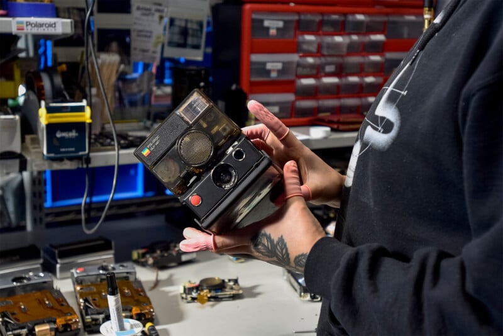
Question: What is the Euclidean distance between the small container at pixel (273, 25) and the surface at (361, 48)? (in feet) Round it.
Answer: Approximately 1 ft

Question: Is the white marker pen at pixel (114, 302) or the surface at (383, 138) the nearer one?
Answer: The surface at (383, 138)

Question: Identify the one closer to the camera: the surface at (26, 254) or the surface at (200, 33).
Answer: The surface at (26, 254)

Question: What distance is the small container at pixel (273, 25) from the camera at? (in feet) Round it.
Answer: Approximately 7 ft

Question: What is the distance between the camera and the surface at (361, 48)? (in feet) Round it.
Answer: Approximately 8 ft

